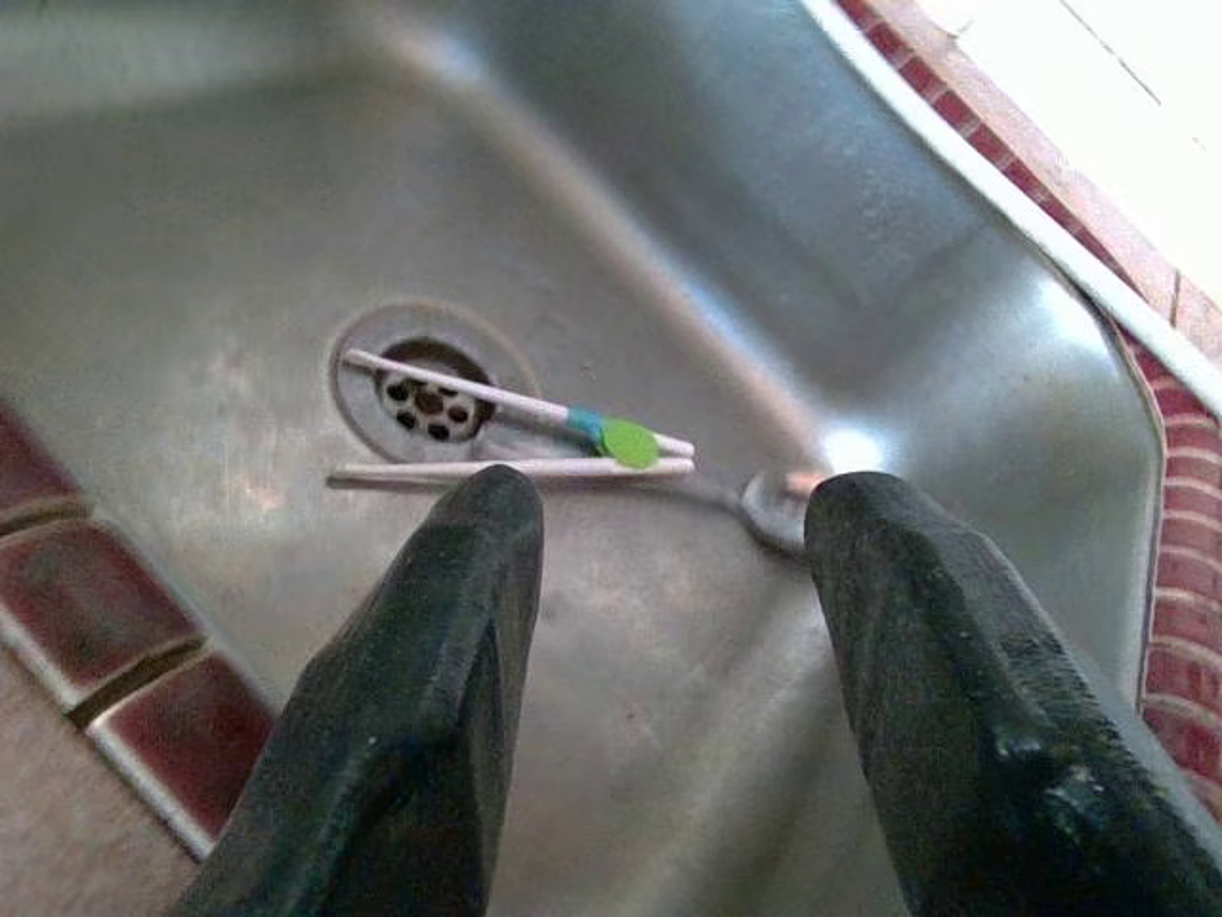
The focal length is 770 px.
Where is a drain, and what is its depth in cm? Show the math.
Position in the image: (417, 421)
Edges: (371, 314), (475, 439)
Span in pixels = √((475 − 371)² + (439 − 314)²) = 163 px
Real span ≈ 6.6 cm
Depth = focal length × real span / span in pixels = 770 × 6.6 / 163 = 31.2 cm
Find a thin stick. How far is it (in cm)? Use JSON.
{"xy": [527, 405], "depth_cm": 31.3}
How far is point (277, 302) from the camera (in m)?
0.29
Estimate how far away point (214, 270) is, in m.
0.28
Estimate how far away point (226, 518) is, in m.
0.25
